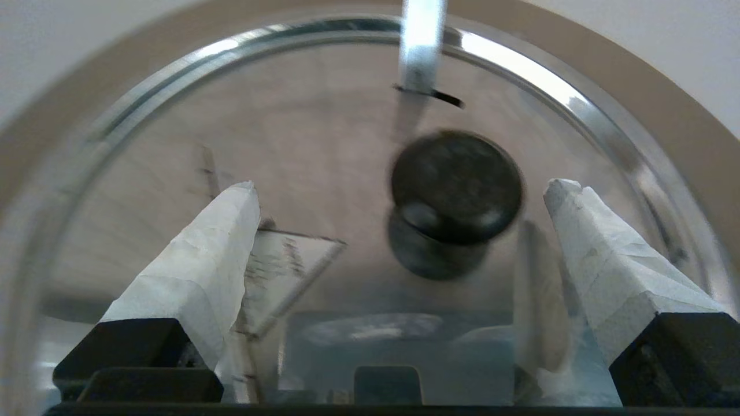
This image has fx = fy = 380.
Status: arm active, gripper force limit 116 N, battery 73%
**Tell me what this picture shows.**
A gripper with two pale wrapped fingers is positioned over a round transparent lid, with the lid's black knob between the fingers.

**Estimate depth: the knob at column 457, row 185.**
roughly 0.120 m

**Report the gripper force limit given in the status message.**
The gripper force limit is 116 N.

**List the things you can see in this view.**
I can see a clear round lid with a metal rim and a black knob, a white triangular piece with dark markings, a metal strip at the top, and two gripper fingers wrapped in white material.

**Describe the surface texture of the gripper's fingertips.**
The fingertips are wrapped in a whitish, wrinkled, tape-like covering.

